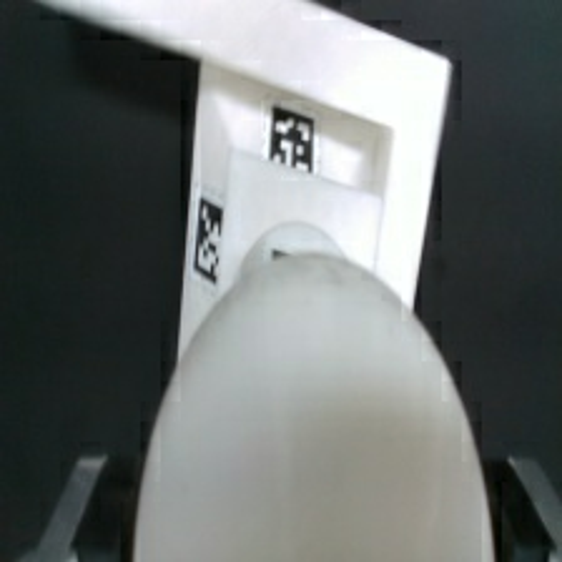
Question: how far the spot at pixel (x=209, y=134) from the spot at pixel (x=129, y=447)
Answer in cm. Tell me briefly.
Answer: 10.5 cm

Question: Estimate, in the real 3D scene, the distance from the spot at pixel (x=217, y=447) to the spot at pixel (x=538, y=43). Answer in cm. Tell me briefly.
Answer: 21.2 cm

Question: In this picture, how far from the camera is the spot at pixel (x=129, y=447), in cm? Tell me briefly.
Answer: 21.2 cm.

Question: Please tell me the depth of the spot at pixel (x=209, y=134) as seen from the camera. Answer in cm. Tell me briefly.
Answer: The depth is 18.5 cm.

